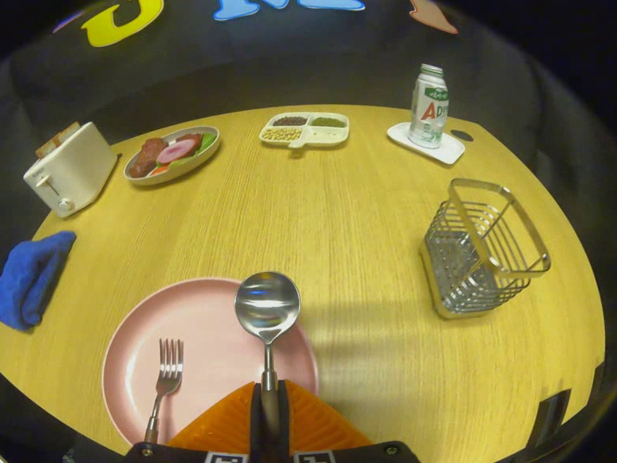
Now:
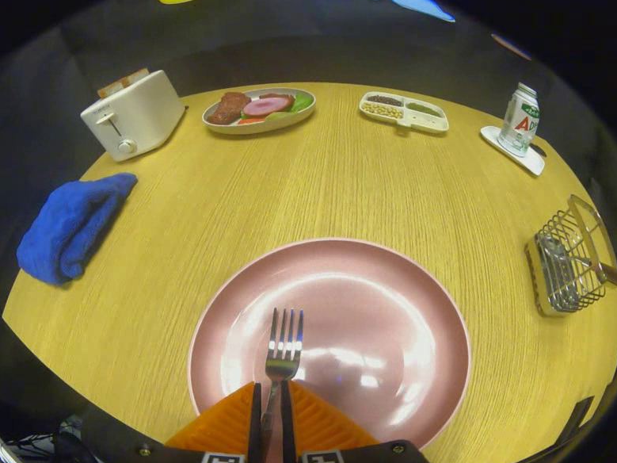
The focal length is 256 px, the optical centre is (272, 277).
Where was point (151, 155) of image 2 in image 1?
[88, 210]
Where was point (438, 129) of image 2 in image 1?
[335, 142]
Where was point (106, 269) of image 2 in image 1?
[58, 315]
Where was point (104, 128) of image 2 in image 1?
[45, 190]
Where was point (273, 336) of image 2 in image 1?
[162, 361]
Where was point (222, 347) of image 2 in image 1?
[130, 370]
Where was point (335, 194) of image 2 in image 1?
[217, 233]
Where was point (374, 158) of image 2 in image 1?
[261, 189]
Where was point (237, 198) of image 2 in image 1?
[143, 248]
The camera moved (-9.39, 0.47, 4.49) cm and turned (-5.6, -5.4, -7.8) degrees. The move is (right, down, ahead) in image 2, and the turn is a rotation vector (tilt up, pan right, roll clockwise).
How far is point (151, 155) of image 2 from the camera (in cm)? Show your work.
In image 1: (88, 210)
Lens distortion: too large to triangulate
Estimated depth ~ 35.8 cm
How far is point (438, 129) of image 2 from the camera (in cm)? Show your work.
In image 1: (335, 142)
Lens distortion: too large to triangulate
Estimated depth ~ 27.1 cm
